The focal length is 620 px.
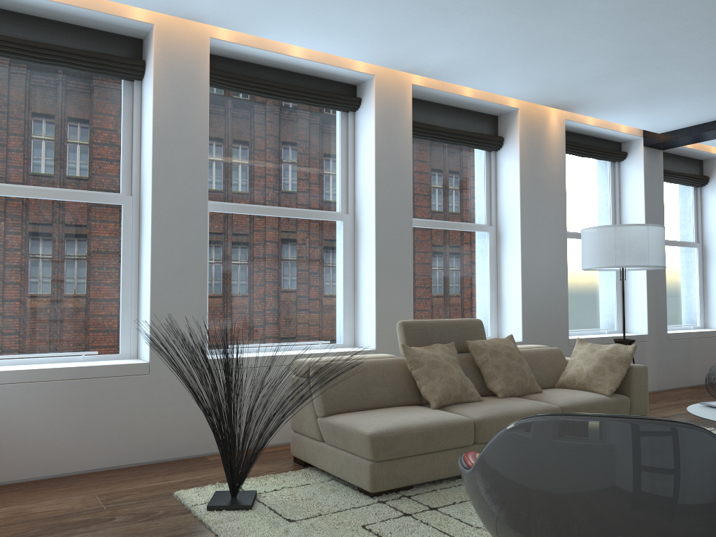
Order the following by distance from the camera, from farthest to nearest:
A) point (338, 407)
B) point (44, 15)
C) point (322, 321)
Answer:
point (322, 321) > point (44, 15) > point (338, 407)

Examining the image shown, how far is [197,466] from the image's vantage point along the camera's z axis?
409cm

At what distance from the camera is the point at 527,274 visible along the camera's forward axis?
6183 mm

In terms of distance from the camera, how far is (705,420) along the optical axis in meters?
5.57

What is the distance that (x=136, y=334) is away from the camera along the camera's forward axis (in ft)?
14.6

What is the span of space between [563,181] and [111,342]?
4.69m

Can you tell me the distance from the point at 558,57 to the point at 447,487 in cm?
338

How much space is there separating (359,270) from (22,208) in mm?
2619

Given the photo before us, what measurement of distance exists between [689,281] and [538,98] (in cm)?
410

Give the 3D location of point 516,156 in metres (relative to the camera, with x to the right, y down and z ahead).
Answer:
(1.59, -1.12, 6.23)

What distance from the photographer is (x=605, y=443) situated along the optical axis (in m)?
1.43

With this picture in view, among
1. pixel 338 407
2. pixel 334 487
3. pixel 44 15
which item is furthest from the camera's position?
pixel 44 15

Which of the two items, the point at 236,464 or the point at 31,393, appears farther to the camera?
the point at 31,393

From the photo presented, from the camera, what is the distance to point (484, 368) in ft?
14.7

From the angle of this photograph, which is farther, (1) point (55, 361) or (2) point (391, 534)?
(1) point (55, 361)

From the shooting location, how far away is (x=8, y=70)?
4126 millimetres

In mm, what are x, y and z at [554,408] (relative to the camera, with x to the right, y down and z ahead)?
(1323, 942, 4168)

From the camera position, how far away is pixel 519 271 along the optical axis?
243 inches

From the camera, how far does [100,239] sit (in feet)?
14.3

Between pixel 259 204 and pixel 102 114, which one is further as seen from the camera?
pixel 259 204

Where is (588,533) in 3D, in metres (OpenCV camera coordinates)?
(0.54, 0.62, 1.45)

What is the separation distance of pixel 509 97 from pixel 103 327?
430 centimetres

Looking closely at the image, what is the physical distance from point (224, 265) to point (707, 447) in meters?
3.91
